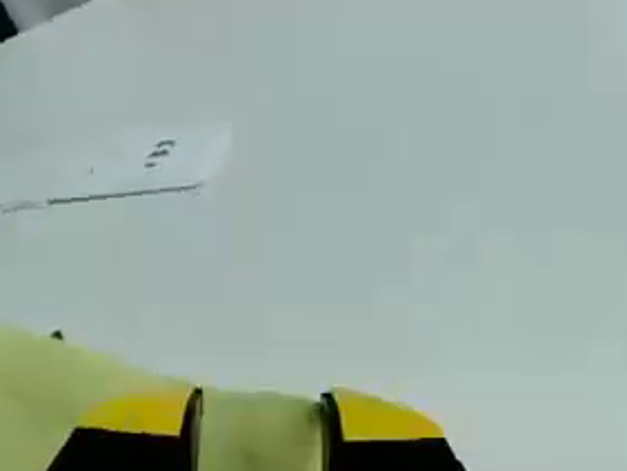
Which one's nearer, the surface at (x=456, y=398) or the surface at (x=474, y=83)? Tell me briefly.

The surface at (x=456, y=398), by the look of it.

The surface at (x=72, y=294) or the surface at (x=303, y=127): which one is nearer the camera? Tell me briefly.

The surface at (x=72, y=294), by the look of it.

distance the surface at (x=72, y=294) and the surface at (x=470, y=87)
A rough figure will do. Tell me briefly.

They're about 22 cm apart.

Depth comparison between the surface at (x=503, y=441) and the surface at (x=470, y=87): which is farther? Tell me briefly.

I'd go with the surface at (x=470, y=87).

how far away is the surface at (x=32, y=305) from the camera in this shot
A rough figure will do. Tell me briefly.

I'd estimate 20 cm.

